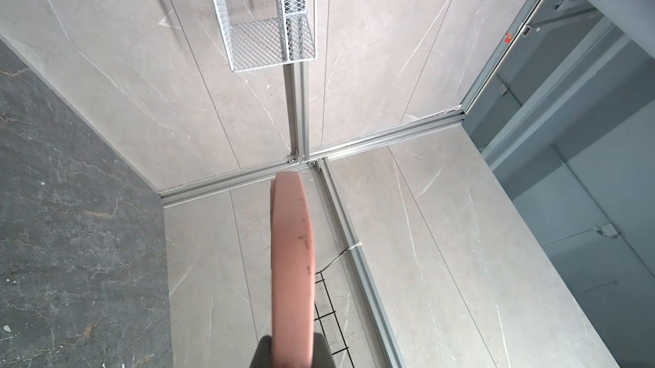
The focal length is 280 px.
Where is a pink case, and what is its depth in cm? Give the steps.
Pixel: (292, 234)
Edges: (272, 314), (312, 314)
Span in the image = 312 - 272 = 40 px
Physical span ≈ 1.0 cm
Depth = focal length · physical span / span in the image = 280 · 1.0 / 40 = 7.0 cm
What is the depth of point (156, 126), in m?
0.618
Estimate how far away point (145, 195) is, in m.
0.689
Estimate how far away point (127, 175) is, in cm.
62.4
